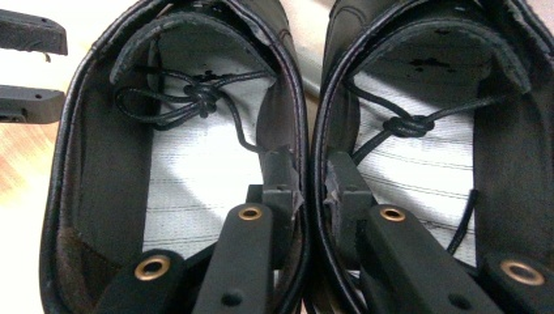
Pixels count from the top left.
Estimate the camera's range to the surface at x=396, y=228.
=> ~66 millimetres
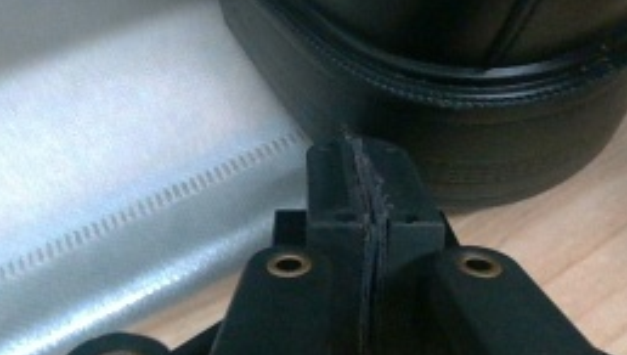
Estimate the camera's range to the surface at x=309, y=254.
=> ~75 millimetres
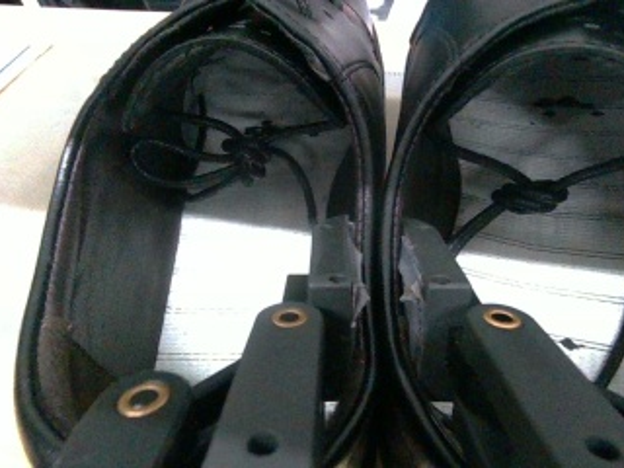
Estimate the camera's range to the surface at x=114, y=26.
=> ~383 millimetres
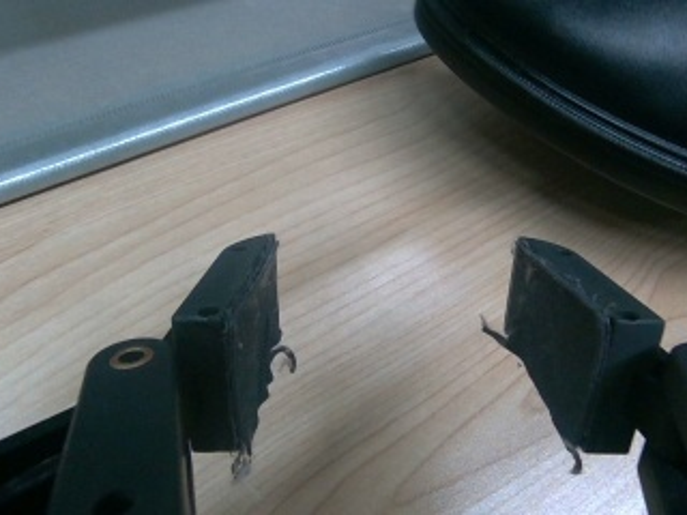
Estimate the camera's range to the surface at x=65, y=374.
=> ~144 millimetres
